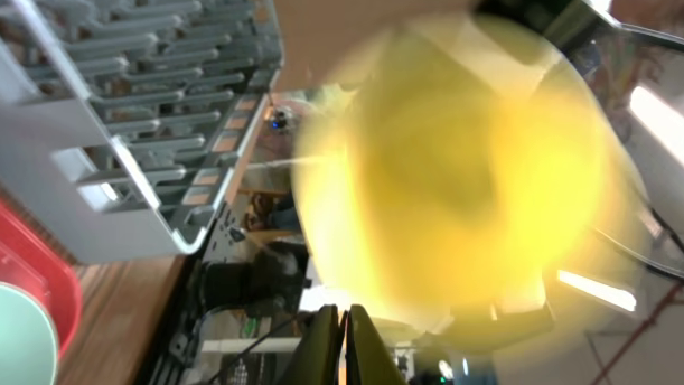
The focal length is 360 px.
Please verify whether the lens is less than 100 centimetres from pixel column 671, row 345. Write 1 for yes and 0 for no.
0
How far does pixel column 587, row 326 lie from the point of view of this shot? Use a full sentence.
The camera sees pixel column 587, row 326 at a depth of 294.1 centimetres.
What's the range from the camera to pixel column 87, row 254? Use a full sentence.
In this image, the depth of pixel column 87, row 254 is roughly 31.6 centimetres.
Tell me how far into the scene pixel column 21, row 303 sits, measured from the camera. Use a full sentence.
Pixel column 21, row 303 has a depth from the camera of 22.8 centimetres.
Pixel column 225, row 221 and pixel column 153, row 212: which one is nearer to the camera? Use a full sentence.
Looking at pixel column 225, row 221 and pixel column 153, row 212, what sits nearer the lens is pixel column 153, row 212.
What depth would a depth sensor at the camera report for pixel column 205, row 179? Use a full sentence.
Pixel column 205, row 179 lies at roughly 40.8 centimetres from the camera.
